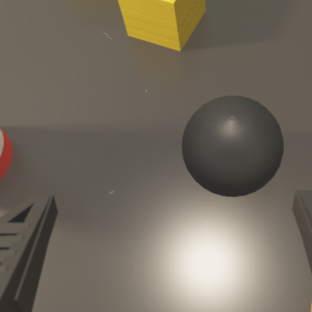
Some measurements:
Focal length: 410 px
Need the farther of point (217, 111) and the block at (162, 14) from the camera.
The block at (162, 14) is more distant.
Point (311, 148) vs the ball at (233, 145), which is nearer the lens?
I'd say the ball at (233, 145).
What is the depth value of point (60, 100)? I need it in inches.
The depth is 14.0 inches.
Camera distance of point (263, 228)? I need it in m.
Around 0.274 meters.
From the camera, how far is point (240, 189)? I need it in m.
I'd estimate 0.251 meters.
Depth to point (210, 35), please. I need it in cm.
That's 36.5 centimeters.
